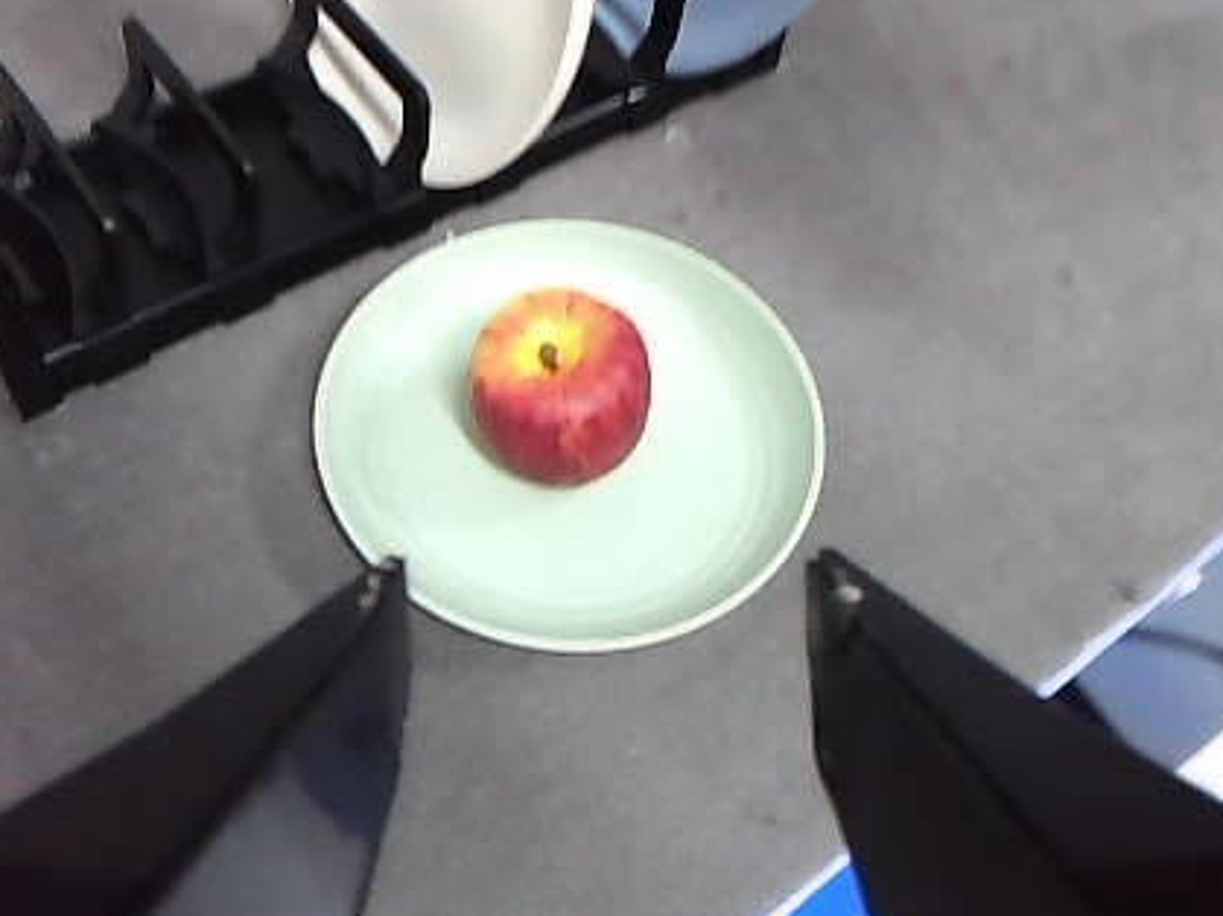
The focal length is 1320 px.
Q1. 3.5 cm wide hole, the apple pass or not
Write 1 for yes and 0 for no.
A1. 0

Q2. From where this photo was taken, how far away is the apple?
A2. ~48 cm

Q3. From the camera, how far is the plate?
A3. ~52 cm

